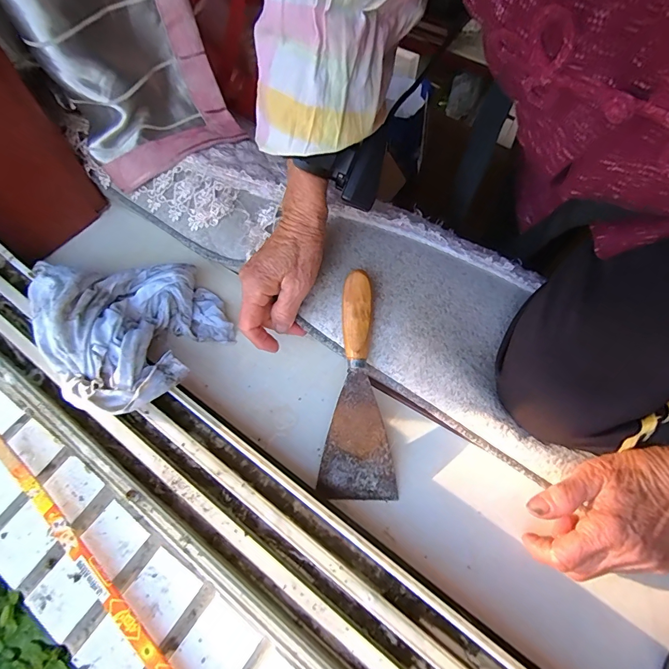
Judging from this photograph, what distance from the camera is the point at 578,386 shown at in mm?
293

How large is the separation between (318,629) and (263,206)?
0.393 metres

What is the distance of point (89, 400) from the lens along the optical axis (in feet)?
1.057

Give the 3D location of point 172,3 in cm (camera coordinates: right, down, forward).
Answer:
(-16.7, -33.9, 40.8)

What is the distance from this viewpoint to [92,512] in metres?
0.353

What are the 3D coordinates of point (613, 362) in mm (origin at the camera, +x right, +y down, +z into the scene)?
(200, 20, 284)

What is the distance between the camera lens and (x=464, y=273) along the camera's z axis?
414 millimetres

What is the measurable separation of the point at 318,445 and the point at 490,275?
25.2 centimetres

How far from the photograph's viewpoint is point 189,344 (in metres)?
0.417

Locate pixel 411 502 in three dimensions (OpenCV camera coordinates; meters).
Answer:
(0.067, 0.147, 0.347)

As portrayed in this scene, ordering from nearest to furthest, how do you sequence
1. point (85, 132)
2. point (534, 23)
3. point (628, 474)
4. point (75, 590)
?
point (534, 23)
point (628, 474)
point (75, 590)
point (85, 132)

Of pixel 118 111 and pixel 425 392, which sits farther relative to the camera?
pixel 118 111

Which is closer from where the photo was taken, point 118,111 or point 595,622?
point 595,622

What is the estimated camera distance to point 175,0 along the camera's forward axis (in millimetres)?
407

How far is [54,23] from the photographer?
34.4 centimetres

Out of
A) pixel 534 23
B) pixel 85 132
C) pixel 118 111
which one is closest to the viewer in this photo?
pixel 534 23

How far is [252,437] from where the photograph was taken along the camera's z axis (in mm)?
375

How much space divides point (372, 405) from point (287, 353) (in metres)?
0.111

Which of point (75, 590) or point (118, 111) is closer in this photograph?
point (75, 590)

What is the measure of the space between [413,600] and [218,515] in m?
0.158

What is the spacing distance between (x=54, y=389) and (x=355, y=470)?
0.969 feet

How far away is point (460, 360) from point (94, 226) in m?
0.476

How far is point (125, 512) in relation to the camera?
1.150 ft
